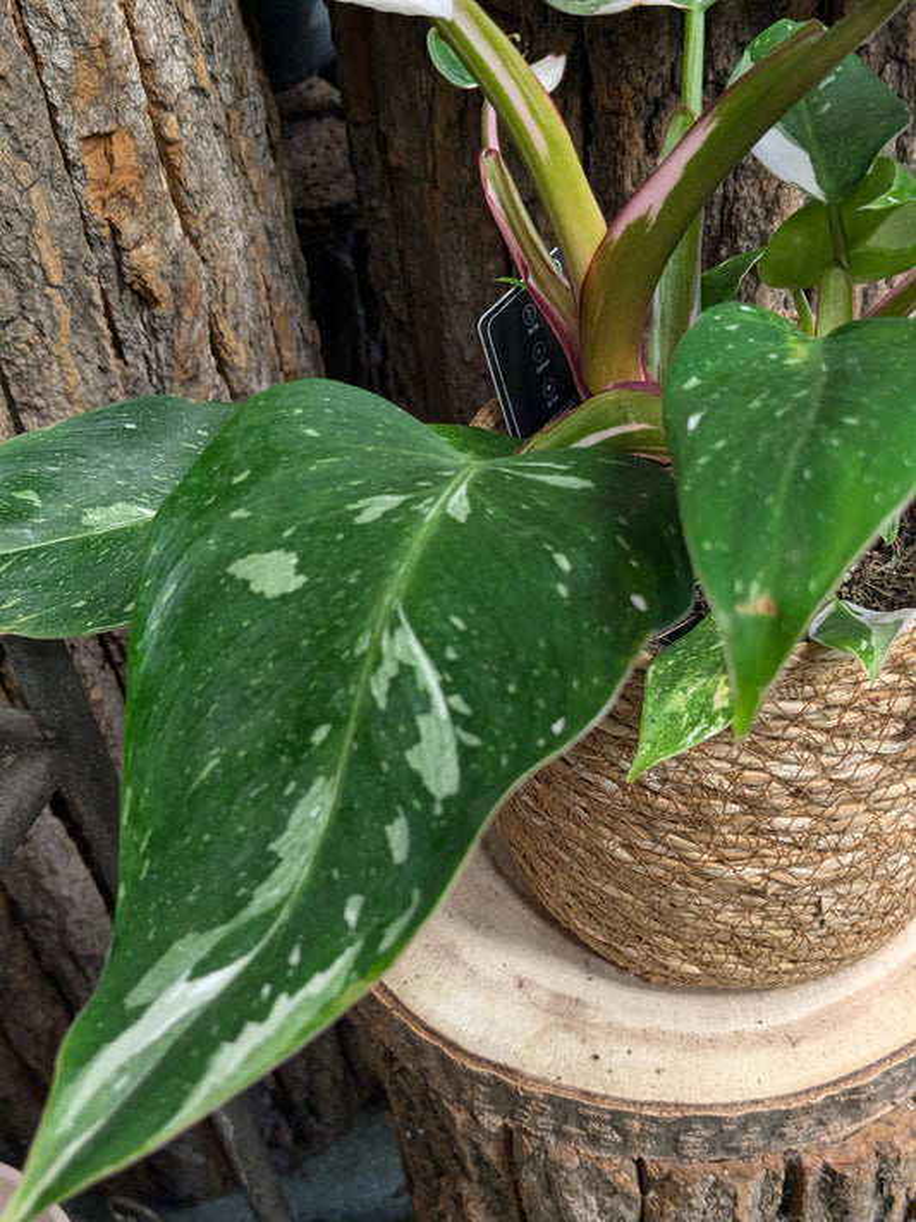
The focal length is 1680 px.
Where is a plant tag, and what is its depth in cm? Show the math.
Pixel: (526, 363)
Edges: (506, 293), (542, 427)
Size in pixels = √((542 − 506)² + (427 − 293)²) = 139 px
True size ≈ 5.6 cm
Distance from the camera = focal length × true size ÷ size in pixels = 1680 × 5.6 ÷ 139 = 67.7 cm
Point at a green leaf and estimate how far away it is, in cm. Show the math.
Pixel: (829, 124)
Edges: (777, 21), (858, 183)
Size in pixels = √((858 − 777)² + (183 − 21)²) = 181 px
True size ≈ 6.9 cm
Distance from the camera = focal length × true size ÷ size in pixels = 1680 × 6.9 ÷ 181 = 64.0 cm
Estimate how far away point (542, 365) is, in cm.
68.0
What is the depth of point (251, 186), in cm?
80.8
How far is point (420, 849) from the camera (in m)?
0.46
